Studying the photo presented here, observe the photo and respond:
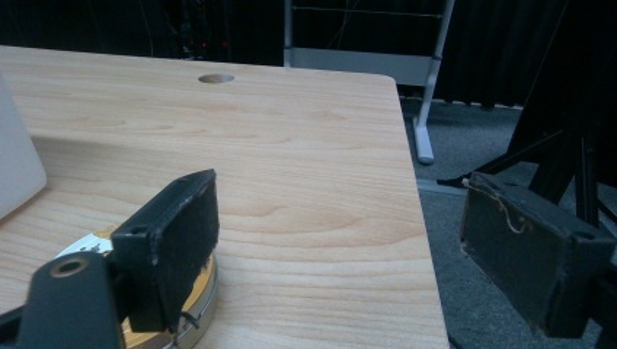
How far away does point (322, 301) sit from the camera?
0.150m

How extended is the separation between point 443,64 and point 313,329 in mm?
2077

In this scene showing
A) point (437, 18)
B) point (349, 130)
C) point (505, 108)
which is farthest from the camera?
point (505, 108)

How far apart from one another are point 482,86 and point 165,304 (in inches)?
88.75

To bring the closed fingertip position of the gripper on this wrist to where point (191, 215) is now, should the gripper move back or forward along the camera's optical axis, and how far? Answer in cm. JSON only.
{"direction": "back", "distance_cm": 3.4}

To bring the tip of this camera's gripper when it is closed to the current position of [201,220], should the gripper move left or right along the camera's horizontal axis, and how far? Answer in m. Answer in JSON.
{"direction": "left", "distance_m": 0.037}

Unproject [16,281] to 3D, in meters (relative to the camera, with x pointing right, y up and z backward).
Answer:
(-0.142, -0.052, -0.153)

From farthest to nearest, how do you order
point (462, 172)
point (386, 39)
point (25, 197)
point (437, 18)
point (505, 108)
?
1. point (505, 108)
2. point (386, 39)
3. point (437, 18)
4. point (462, 172)
5. point (25, 197)

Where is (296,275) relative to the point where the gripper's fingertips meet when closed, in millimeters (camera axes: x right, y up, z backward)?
(-15, -46, -50)

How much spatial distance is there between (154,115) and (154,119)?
1.2cm

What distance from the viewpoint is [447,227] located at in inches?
44.60

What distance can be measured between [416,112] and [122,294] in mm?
2018

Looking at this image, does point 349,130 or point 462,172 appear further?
point 462,172

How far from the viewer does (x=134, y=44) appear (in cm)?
157.7

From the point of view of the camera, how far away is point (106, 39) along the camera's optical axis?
157.1 centimetres

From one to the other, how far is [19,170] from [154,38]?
1655mm

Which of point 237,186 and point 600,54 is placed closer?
point 237,186

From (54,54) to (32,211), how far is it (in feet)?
1.524

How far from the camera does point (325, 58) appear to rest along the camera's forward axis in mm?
1587

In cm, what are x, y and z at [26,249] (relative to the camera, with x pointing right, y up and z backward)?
(-15.3, -4.1, -17.0)

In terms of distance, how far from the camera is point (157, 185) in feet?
0.733

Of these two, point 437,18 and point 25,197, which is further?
point 437,18

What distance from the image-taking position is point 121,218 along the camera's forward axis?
0.633 feet

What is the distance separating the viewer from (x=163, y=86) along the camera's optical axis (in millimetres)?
405

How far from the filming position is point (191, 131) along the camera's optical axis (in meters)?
0.299

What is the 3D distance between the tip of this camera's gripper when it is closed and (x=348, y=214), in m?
0.096

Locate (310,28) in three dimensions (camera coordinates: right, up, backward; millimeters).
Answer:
(15, 811, -1753)
